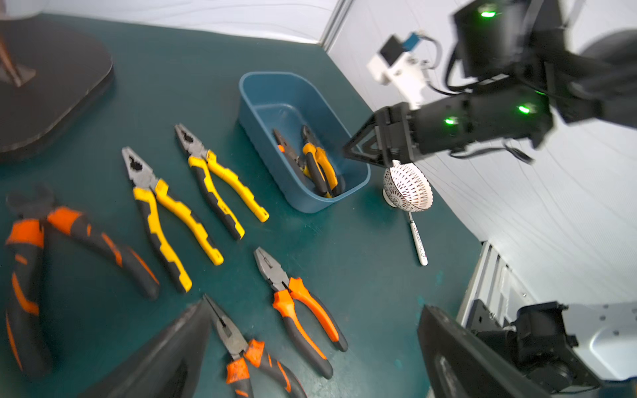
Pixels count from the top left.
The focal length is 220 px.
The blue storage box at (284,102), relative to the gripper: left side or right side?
left
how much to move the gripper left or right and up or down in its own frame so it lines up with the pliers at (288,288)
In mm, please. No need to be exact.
left: 32 mm, down: 135 mm
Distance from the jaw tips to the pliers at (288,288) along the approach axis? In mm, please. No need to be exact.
about 134 mm
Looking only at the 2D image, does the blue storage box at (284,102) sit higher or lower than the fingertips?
higher
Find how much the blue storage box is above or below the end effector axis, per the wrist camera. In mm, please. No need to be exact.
up: 36 mm
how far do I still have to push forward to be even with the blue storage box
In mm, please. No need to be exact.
about 411 mm
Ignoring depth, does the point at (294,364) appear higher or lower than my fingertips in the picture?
lower
